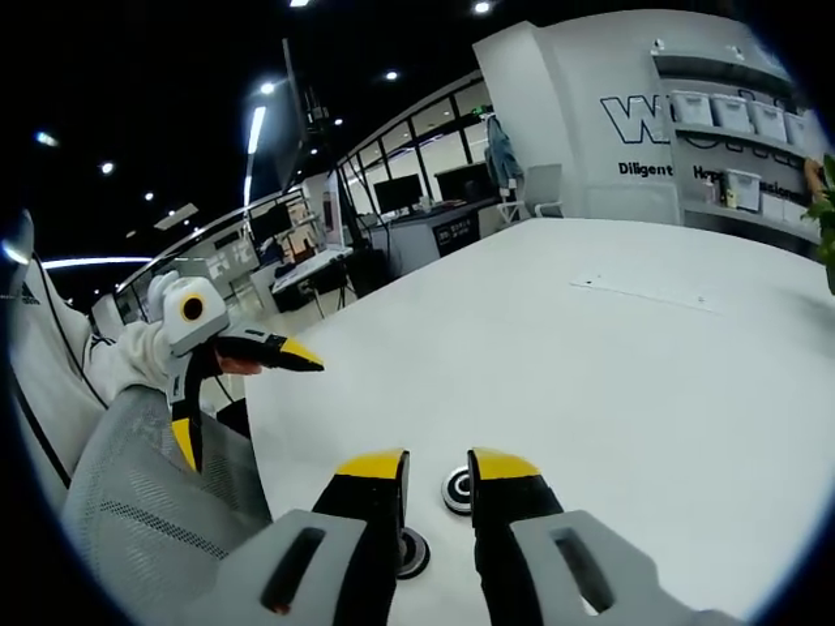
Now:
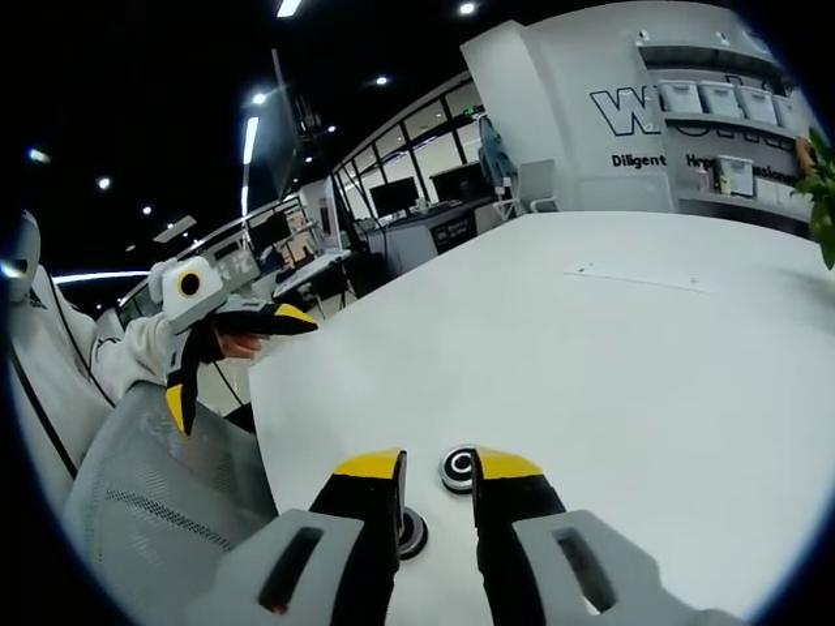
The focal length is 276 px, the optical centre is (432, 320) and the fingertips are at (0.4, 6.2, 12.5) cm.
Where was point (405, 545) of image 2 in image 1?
[407, 566]
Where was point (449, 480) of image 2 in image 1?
[452, 501]
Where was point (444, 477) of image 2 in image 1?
[446, 498]
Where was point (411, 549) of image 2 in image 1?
[413, 569]
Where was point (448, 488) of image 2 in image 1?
[450, 509]
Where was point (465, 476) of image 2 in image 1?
[467, 499]
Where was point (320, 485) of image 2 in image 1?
[322, 487]
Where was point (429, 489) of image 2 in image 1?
[432, 509]
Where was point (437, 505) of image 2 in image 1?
[440, 524]
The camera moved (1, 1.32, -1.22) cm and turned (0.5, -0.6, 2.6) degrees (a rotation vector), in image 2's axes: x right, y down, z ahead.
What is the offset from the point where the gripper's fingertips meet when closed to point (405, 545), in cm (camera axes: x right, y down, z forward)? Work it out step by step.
Match in image 1: (407, 566)
Lens distortion: too large to triangulate
Depth ≈ 14.1 cm
Right of the camera ≈ -1.9 cm
Down from the camera ≈ 15.4 cm
From the fingertips = (right, down, depth) - fingertips = (-1.9, 15.4, 14.1) - (0.4, 6.2, 12.5) = (-2.3, 9.2, 1.6) cm
Between the fingers? no
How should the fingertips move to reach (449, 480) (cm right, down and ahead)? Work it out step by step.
Match in image 1: (452, 501)
Lens distortion: too large to triangulate
Depth ≈ 18.2 cm
Right of the camera ≈ 1.3 cm
Down from the camera ≈ 12.1 cm
From the fingertips = (right, down, depth) - fingertips = (1.3, 12.1, 18.2) - (0.4, 6.2, 12.5) = (0.9, 5.9, 5.7) cm
Between the fingers? no
